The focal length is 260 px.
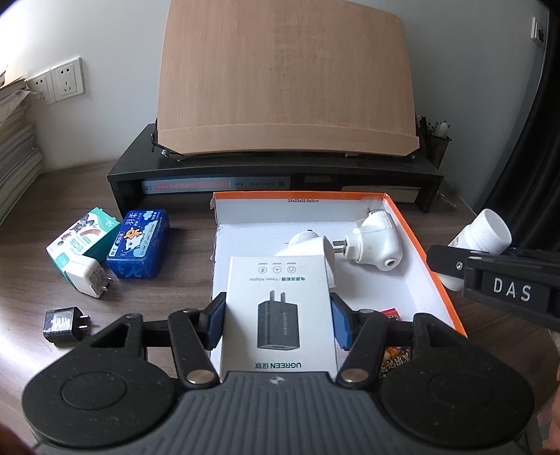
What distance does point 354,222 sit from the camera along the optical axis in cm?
35.1

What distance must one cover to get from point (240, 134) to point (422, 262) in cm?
26.4

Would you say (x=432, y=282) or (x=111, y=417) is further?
(x=432, y=282)

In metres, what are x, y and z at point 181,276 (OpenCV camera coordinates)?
(-0.109, 0.042, 0.276)

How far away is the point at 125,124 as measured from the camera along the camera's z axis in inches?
17.00

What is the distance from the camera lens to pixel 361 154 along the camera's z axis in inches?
13.75

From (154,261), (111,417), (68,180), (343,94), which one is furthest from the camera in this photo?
(68,180)

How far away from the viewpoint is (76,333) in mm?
193

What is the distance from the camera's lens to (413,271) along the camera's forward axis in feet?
0.894

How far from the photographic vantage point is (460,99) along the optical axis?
0.452 meters

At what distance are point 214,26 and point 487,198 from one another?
2.789 ft

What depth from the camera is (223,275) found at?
0.280 metres

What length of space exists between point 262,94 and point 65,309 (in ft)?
1.169

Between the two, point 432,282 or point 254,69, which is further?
point 254,69

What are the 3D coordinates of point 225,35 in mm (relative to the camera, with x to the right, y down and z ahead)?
(-75, -286, 280)

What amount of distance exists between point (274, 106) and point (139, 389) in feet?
1.135

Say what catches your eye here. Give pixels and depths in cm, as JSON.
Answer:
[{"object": "orange-rimmed box", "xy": [417, 277], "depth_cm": 26.4}, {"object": "adapter box", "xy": [278, 312], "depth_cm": 13.0}]

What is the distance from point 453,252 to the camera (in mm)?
128
